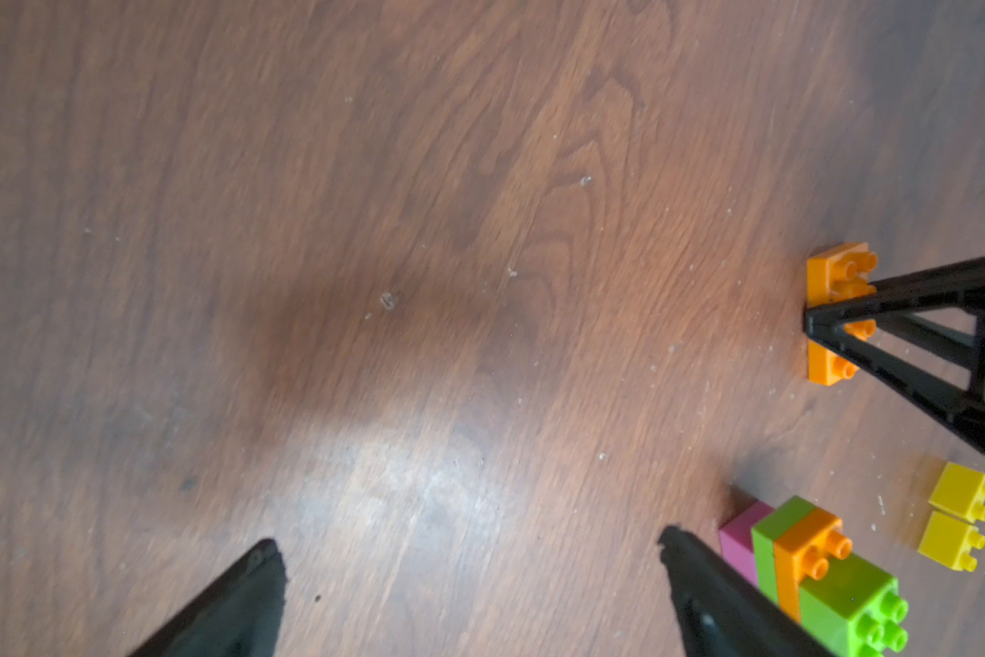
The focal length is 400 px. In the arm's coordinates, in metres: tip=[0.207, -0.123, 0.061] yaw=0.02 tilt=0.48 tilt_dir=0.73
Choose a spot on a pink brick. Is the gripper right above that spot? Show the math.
Pink brick: pixel (736, 544)
Going straight down, the gripper lands at: (426, 449)
Gap right in the picture ≈ 0.154 m
Gap up in the picture ≈ -0.069 m
Picture right, in the arm's axes = (cos(yaw), sin(yaw)) = (cos(0.02), sin(0.02)) = (1.000, 0.020)
Picture up, in the arm's axes = (-sin(yaw), cos(yaw)) = (-0.020, 1.000)
Move = gap right * picture right + gap up * picture up = 0.154 * (1.000, 0.020) + (-0.069) * (-0.020, 1.000) = (0.155, -0.066) m
Goal = tip + move = (0.207, -0.123) + (0.155, -0.066) = (0.362, -0.189) m
Length of the move = sqrt(0.155^2 + (-0.066)^2) = 0.168 m
Lined up (within 0.02 m)? 0.168 >= 0.02, so no
